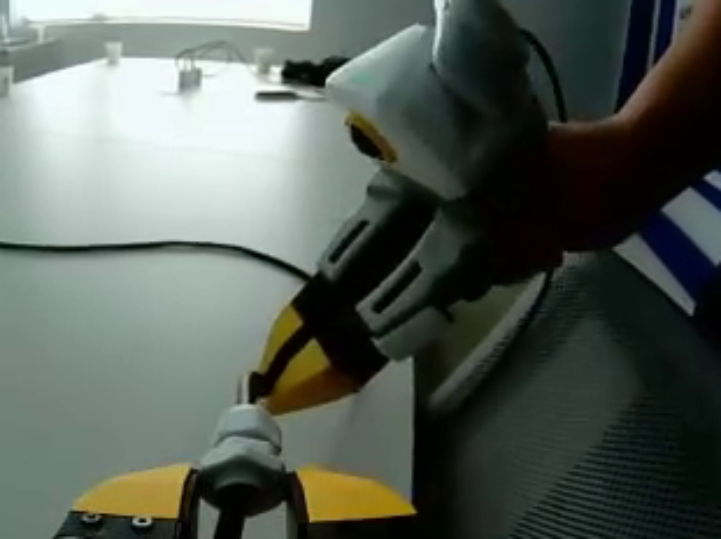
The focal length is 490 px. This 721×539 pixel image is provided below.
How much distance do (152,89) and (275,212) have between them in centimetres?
87.9

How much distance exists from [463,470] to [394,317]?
164mm

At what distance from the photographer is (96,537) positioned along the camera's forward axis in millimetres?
71

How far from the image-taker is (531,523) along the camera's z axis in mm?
236

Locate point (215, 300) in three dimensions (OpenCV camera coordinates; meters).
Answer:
(-0.128, 0.028, 0.423)

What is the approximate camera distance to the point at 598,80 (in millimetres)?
2205

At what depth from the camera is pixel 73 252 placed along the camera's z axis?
0.448 meters

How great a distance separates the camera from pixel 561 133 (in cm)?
20.7

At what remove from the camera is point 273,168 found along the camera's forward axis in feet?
2.464

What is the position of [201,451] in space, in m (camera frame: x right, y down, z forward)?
(-0.095, 0.116, 0.282)

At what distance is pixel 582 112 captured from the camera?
2.278m

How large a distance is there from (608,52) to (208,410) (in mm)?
2607

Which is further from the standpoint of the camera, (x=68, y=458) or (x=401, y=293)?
(x=68, y=458)

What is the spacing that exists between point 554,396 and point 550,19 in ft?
7.984

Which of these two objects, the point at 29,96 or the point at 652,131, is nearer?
the point at 652,131

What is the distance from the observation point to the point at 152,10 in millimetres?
2348

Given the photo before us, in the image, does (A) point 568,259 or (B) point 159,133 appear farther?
(B) point 159,133
